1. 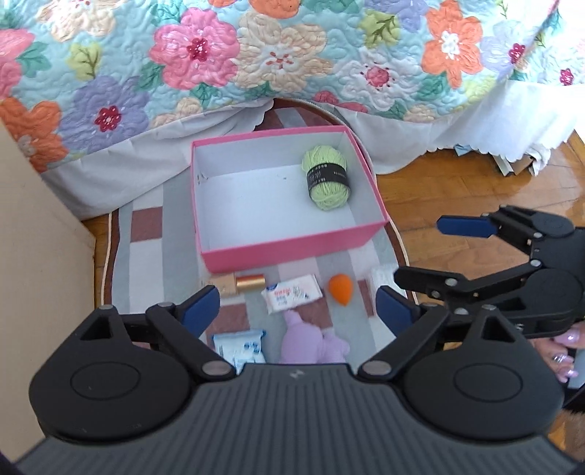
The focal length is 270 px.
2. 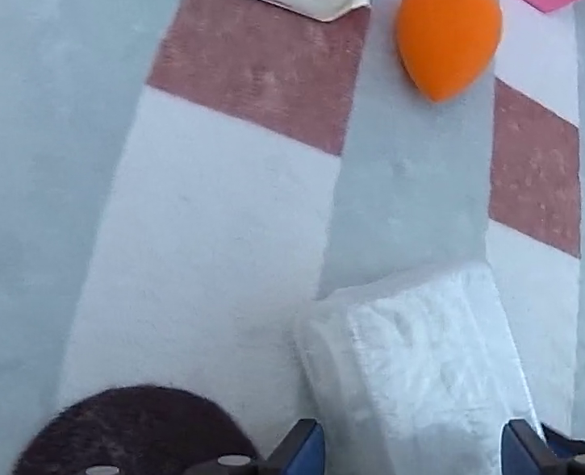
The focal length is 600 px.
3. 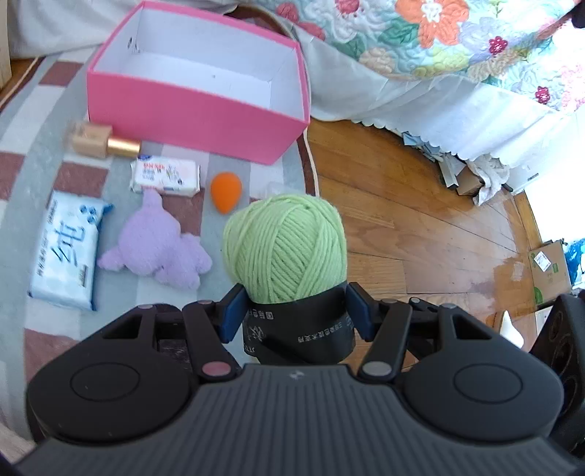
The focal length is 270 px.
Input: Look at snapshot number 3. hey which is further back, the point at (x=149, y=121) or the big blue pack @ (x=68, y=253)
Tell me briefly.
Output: Probably the point at (x=149, y=121).
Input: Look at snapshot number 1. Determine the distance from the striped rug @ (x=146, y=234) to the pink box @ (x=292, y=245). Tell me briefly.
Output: About 27.9cm, straight-line.
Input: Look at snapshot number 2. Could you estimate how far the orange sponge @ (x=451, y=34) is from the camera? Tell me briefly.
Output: 20.0cm.
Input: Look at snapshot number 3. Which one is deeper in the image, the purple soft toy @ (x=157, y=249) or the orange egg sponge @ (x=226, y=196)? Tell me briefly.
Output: It would be the orange egg sponge.
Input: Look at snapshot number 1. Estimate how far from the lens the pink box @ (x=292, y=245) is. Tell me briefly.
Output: It's about 39.4cm away.
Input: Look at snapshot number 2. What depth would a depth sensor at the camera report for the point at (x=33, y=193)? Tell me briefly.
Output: Maybe 15.5cm.
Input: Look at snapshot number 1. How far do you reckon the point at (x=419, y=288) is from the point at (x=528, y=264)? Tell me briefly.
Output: 8.0cm or so.
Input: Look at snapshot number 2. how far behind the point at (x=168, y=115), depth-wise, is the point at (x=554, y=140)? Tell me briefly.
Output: The point at (x=554, y=140) sits 7.5cm further back.
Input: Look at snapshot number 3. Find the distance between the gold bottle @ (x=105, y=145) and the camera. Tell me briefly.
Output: The depth is 26.0cm.
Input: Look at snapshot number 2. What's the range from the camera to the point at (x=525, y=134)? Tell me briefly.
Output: 24.4cm, roughly.
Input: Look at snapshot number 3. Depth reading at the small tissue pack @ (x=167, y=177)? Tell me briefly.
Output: Maybe 29.7cm.
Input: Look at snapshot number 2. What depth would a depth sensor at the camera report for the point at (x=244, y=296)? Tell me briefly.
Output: Around 17.3cm.
